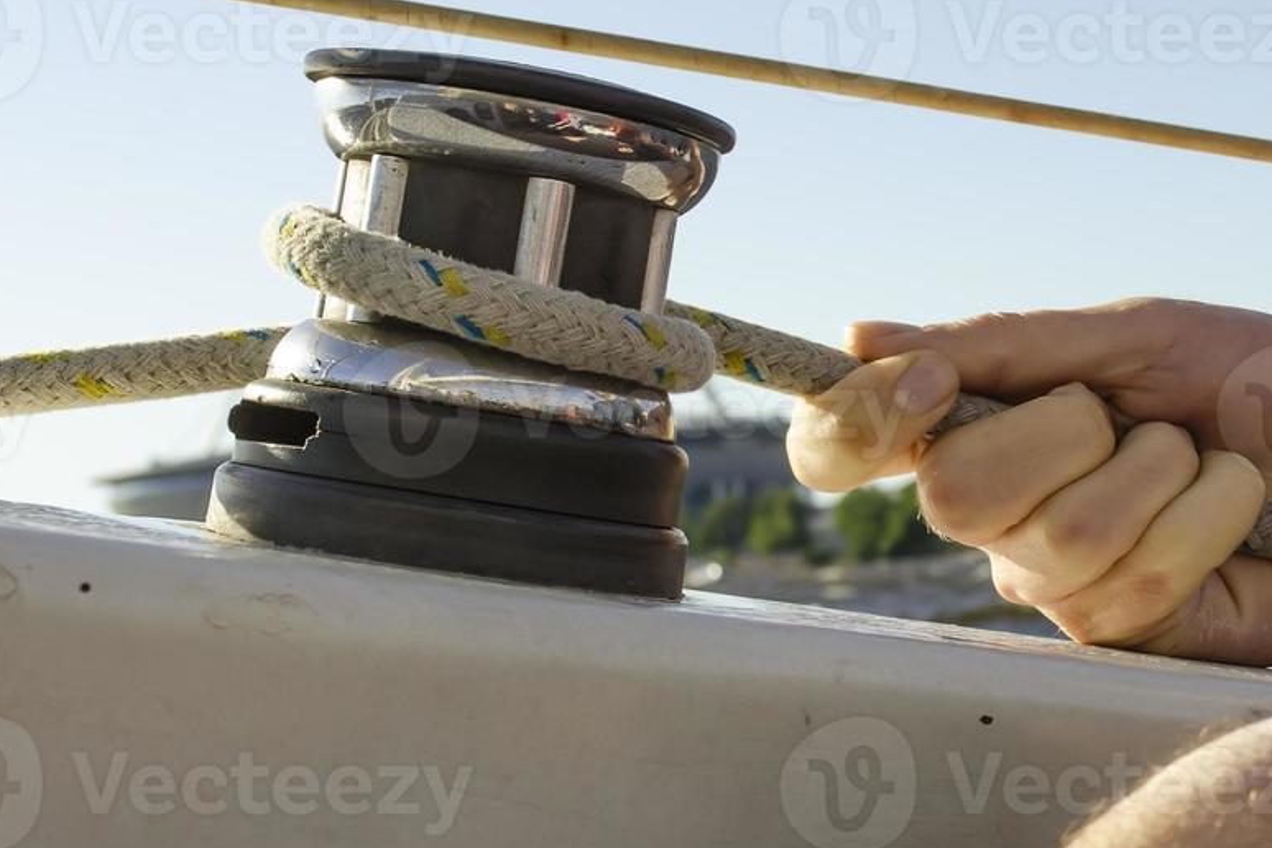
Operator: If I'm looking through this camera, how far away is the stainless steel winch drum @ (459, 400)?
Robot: 32.5 in
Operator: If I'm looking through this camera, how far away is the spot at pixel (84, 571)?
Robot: 28.6 in
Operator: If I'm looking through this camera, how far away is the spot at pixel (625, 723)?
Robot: 29.8 in
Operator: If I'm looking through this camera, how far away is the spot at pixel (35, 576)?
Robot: 28.4 in
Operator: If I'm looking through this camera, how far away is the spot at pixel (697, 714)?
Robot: 30.1 in
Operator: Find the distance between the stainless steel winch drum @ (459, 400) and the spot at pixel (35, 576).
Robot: 5.7 in
